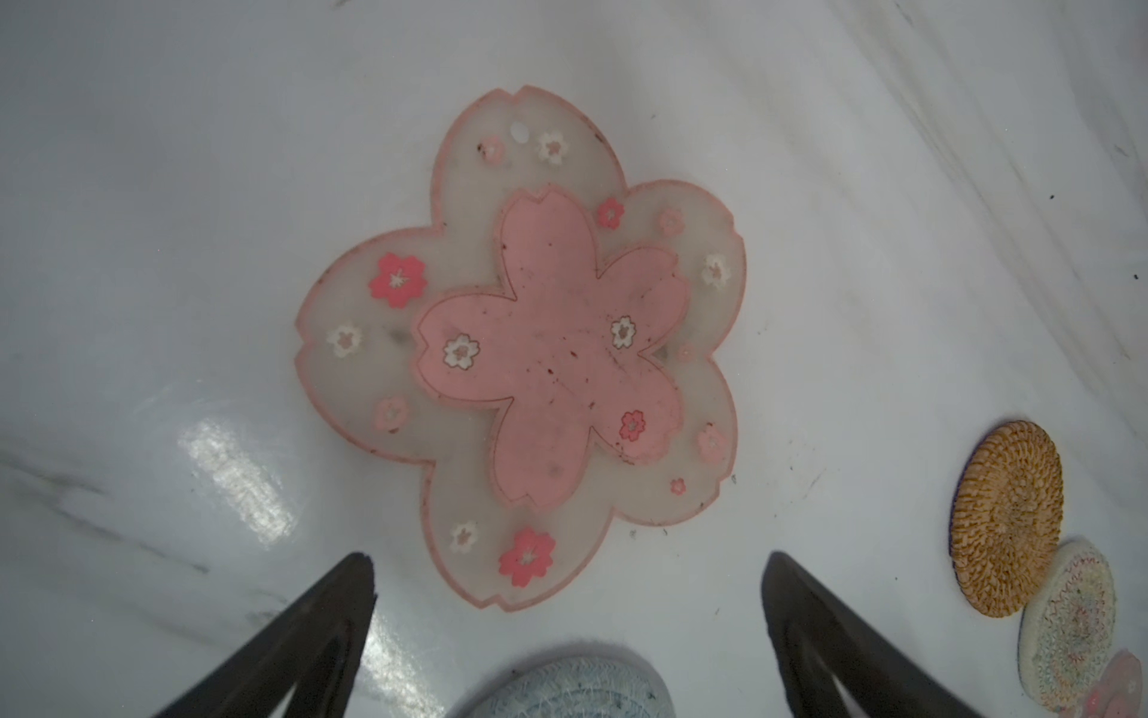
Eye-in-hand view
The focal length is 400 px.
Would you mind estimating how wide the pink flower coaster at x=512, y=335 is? Approximately 14.7 cm
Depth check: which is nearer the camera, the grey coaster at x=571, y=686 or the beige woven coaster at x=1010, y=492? The grey coaster
